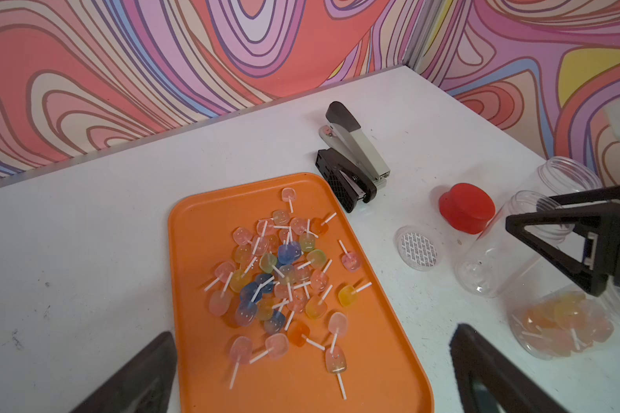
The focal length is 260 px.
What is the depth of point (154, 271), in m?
0.302
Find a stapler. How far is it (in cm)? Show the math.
Pixel: (352, 166)
Endpoints: (320, 172), (368, 139)
Apparent size = sqrt((368 - 320)**2 + (172 - 139)**2) = 58 px
True size ~ 9.0 cm
Distance from the camera = focal length * true size / apparent size = 260 * 9.0 / 58 = 40.3 cm
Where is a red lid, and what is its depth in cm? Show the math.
Pixel: (467, 207)
Endpoints: (450, 224), (483, 191)
Apparent size = sqrt((483 - 450)**2 + (224 - 191)**2) = 47 px
True size ~ 7.2 cm
Distance from the camera = focal length * true size / apparent size = 260 * 7.2 / 47 = 39.8 cm
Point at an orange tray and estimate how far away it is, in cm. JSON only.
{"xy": [284, 398], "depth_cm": 24.4}
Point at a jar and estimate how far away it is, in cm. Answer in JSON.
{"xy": [498, 257], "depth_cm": 29.7}
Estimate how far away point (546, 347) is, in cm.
28.2
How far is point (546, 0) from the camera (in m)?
0.485
